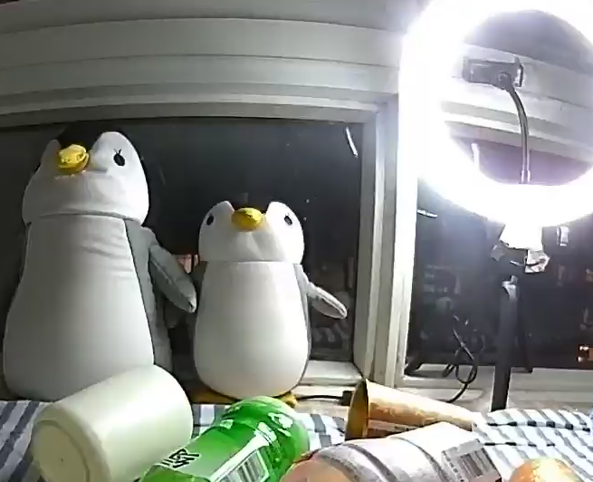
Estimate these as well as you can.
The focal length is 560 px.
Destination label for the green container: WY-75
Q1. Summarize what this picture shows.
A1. Two plush penguins stand by a dark window next to a bright ring light, with several containers lying on a cloth in front of them.

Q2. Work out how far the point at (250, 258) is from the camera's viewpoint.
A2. 54.9cm.

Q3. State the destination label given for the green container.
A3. The destination label for the green container is WY-75.

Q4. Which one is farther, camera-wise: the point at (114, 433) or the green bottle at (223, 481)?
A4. The point at (114, 433).

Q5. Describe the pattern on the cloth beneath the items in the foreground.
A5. The cloth has blue-grey and white stripes.

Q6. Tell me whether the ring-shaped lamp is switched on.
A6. Yes, it is on.

